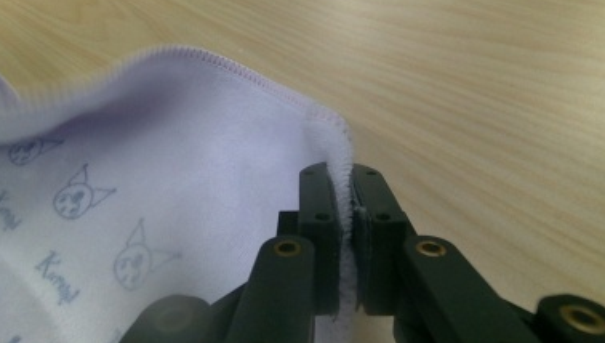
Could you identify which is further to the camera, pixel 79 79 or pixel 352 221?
pixel 79 79

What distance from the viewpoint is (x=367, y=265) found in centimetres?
7.8

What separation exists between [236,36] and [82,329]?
0.175m

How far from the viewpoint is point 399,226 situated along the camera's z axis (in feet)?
0.246

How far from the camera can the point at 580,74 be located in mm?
163

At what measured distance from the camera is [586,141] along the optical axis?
0.473 feet

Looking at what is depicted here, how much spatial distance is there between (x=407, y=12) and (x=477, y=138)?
0.098 m

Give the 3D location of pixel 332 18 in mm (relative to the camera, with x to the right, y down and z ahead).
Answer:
(18, -94, 213)

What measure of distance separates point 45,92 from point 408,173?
0.719ft

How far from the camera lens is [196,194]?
0.452 ft

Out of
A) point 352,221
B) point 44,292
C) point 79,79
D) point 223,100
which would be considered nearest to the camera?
point 352,221

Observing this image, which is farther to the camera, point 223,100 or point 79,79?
point 79,79

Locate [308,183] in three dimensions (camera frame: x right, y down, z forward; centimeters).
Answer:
(0.2, 0.3, 9.2)

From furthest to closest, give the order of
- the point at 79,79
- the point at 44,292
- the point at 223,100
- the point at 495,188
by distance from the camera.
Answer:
the point at 79,79 > the point at 223,100 > the point at 495,188 > the point at 44,292

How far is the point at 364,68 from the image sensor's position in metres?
0.186

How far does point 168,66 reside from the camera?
0.164 m

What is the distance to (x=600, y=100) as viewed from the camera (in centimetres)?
15.4

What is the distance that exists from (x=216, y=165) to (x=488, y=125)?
0.121m

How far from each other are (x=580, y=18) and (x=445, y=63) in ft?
0.260

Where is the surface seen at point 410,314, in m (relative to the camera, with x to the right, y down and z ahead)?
(0.022, 0.029, 0.070)

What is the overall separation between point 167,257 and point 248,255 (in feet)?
0.102

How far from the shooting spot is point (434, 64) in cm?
18.0

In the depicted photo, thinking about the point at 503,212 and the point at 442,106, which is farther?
the point at 442,106
